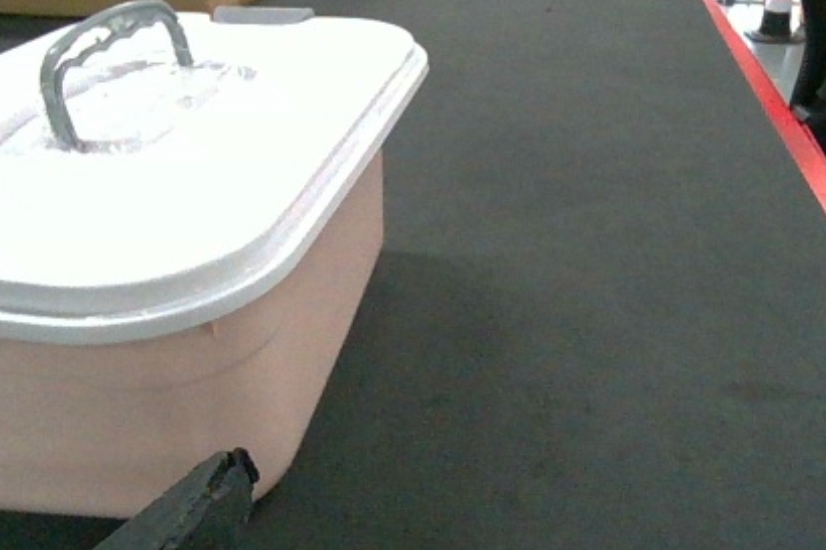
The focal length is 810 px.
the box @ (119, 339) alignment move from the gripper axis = Left: 13.1 centimeters; down: 7.1 centimeters.
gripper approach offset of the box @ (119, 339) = 13.6 centimeters.
